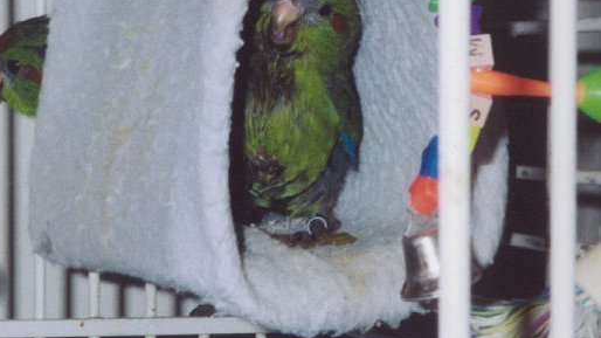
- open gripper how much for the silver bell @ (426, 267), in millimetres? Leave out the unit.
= 25
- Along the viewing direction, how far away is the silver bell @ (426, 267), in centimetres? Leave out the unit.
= 63.3
